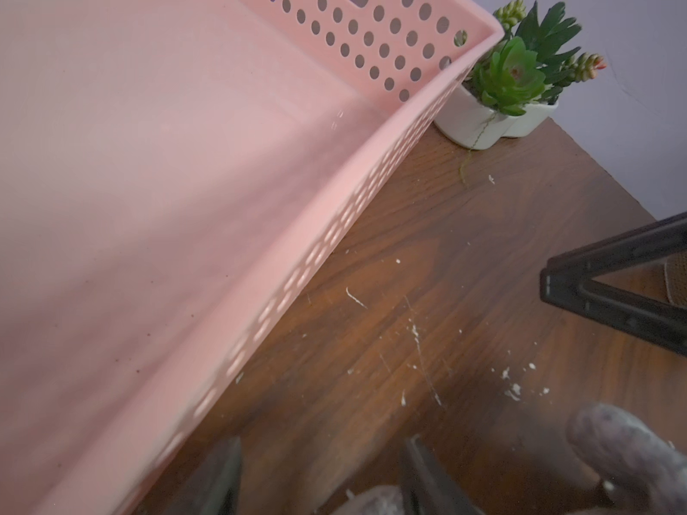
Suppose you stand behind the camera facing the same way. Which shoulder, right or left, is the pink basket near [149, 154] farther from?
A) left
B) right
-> B
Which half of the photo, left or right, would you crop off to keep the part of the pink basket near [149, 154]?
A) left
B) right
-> B
